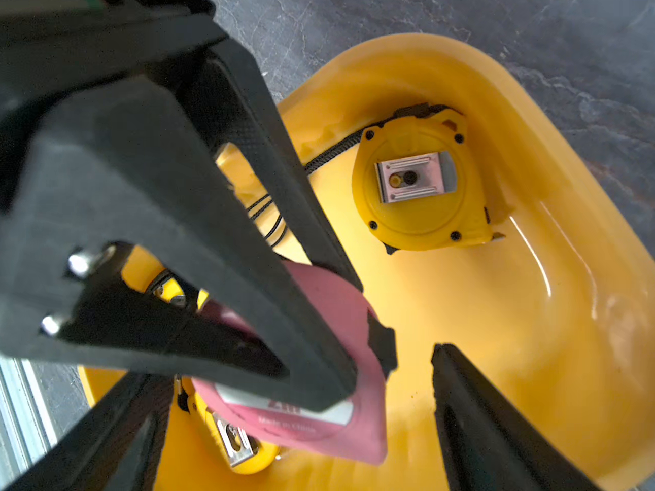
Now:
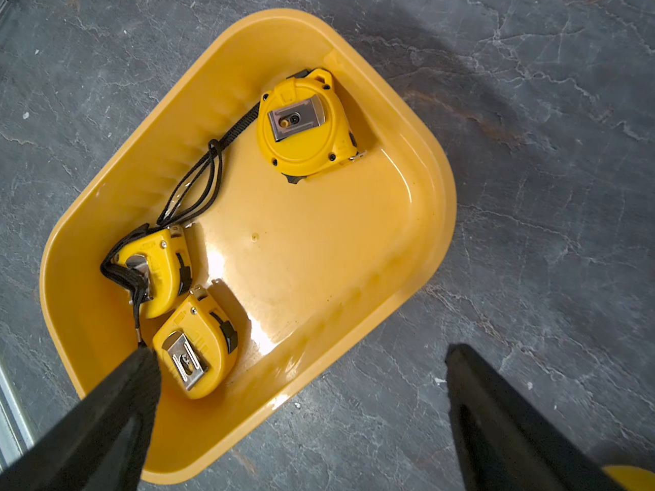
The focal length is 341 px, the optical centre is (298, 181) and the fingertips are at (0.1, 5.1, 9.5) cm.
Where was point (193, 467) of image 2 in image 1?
out of view
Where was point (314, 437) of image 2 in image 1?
out of view
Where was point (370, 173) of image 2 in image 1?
[498, 259]
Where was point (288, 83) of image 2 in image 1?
[407, 124]
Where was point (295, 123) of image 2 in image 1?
[411, 184]
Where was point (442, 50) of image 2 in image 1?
[631, 106]
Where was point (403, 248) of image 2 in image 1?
[532, 369]
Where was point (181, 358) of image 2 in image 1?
[227, 427]
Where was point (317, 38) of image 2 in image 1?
[469, 76]
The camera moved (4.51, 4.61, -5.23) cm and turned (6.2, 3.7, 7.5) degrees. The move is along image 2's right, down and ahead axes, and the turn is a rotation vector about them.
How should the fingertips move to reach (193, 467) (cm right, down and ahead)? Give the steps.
Same point in image 1: out of view, so can't triangulate
Depth ≈ 18.1 cm
Right of the camera ≈ -5.6 cm
Down from the camera ≈ 14.2 cm
From the fingertips = (right, down, depth) - fingertips = (-5.6, 14.2, 18.1) - (0.1, 5.1, 9.5) = (-5.7, 9.1, 8.6) cm
Between the fingers? no
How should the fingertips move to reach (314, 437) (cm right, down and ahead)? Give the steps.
Same point in image 1: out of view, so can't triangulate
Depth ≈ 22.7 cm
Right of the camera ≈ 1.1 cm
Down from the camera ≈ 15.9 cm
From the fingertips = (right, down, depth) - fingertips = (1.1, 15.9, 22.7) - (0.1, 5.1, 9.5) = (1.0, 10.8, 13.2) cm
Between the fingers? no
